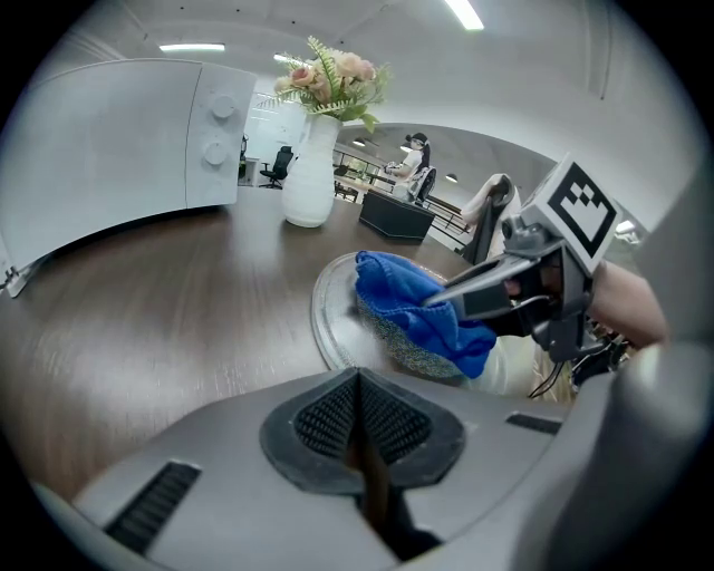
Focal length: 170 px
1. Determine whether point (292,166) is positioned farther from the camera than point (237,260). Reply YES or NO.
YES.
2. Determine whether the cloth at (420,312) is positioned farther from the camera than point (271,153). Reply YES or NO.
NO.
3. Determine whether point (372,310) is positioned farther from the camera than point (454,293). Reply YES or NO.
YES.
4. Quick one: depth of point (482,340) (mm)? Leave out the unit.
125
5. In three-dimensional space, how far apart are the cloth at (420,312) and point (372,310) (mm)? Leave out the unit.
46
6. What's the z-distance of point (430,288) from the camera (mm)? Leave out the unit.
153
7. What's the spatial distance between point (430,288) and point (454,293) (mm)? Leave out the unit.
29
